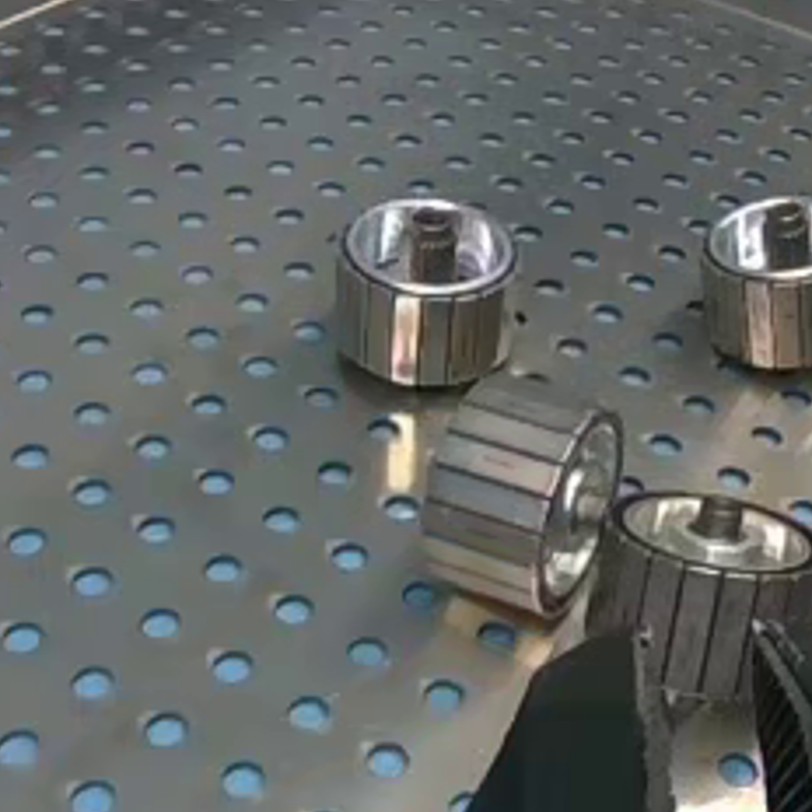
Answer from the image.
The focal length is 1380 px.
The real width of the ridged silver metal roller near (425, 267) is roughly 3.4 centimetres.
The distance between the lens and the ridged silver metal roller near (425, 267) is 27.7 centimetres.
